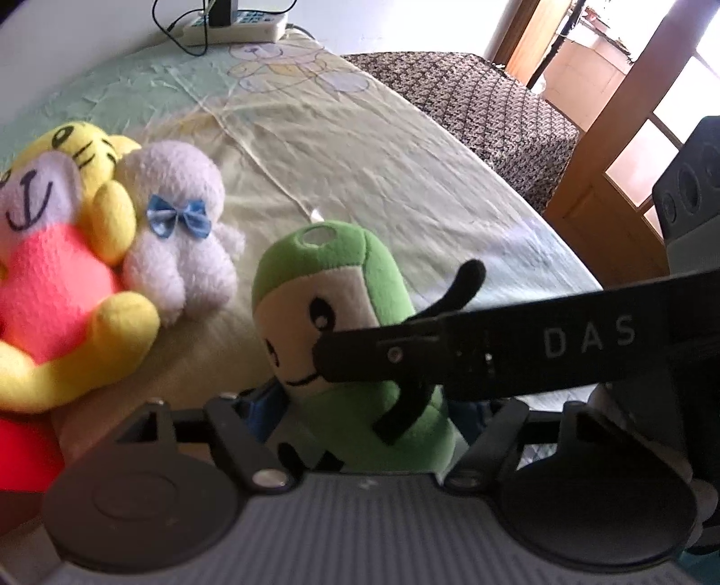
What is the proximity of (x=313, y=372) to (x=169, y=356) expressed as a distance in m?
0.108

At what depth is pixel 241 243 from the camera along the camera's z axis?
203 millimetres

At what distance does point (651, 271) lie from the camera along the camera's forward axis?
981 millimetres

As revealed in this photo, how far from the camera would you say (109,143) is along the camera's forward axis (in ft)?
0.453

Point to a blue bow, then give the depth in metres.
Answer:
[195,220], 0.168 metres

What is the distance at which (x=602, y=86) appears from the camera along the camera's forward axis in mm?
1436

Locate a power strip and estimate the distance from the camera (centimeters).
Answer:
(234, 27), 33.9 centimeters

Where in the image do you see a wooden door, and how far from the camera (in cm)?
(620, 117), 80.4 cm

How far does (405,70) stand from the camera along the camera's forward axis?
2.168 feet

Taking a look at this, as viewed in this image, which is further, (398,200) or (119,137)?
(398,200)

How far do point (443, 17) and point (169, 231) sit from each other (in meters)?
0.971

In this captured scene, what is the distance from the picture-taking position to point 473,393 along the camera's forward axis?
0.081 metres

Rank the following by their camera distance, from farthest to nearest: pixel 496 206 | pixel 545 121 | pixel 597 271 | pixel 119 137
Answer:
pixel 597 271 > pixel 545 121 > pixel 496 206 > pixel 119 137

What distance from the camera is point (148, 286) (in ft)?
0.455

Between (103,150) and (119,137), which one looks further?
(119,137)

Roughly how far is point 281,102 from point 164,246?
0.230 m

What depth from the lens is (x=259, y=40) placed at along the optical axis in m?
0.370

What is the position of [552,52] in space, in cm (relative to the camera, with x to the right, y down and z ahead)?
(78.0, -106.1, 98.4)

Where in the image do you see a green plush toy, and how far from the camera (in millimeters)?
(383, 288), 121 millimeters

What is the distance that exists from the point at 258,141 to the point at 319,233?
19.5cm

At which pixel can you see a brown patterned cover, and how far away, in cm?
(476, 104), 65.6 cm

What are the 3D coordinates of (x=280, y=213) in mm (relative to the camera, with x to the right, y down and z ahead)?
(-66, -62, 231)
